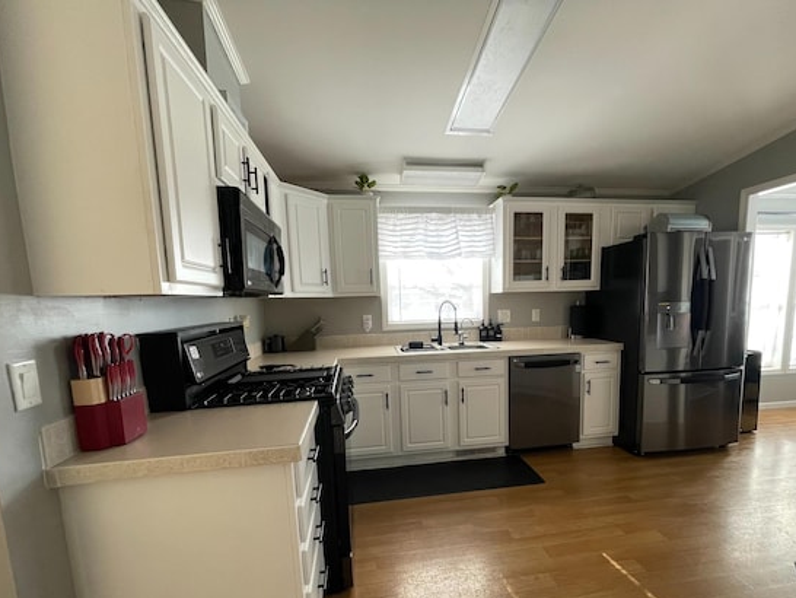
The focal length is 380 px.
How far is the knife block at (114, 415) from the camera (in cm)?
111.1
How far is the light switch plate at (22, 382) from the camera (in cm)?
93.1
